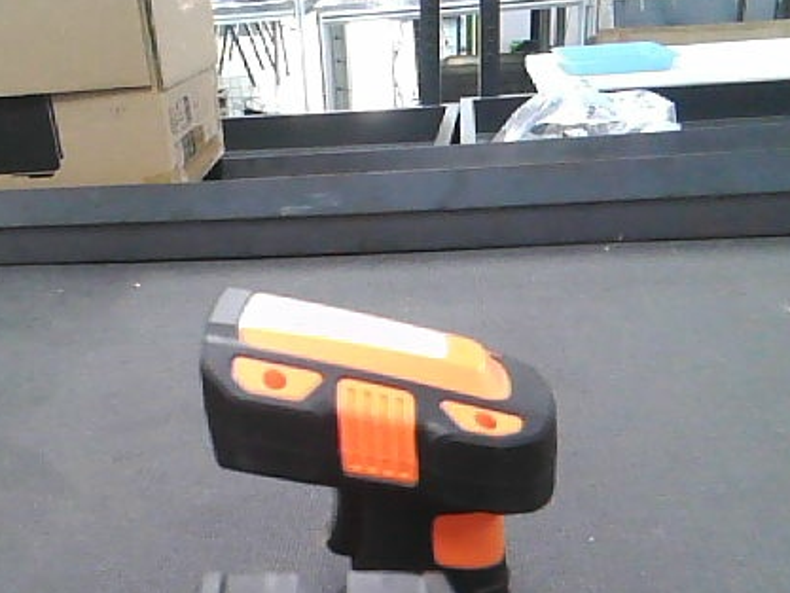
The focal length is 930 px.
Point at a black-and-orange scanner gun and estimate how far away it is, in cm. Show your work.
Position in the image: (429, 429)
Edge pixels: (208, 418), (538, 509)
Size in the image = √((538 − 208)² + (509 − 418)²) = 342 px
Actual size ≈ 9.4 cm
Depth = focal length × actual size / size in the image = 930 × 9.4 / 342 = 25.6 cm
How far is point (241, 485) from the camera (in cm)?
53.4
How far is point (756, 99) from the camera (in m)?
1.745
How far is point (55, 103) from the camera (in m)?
0.917
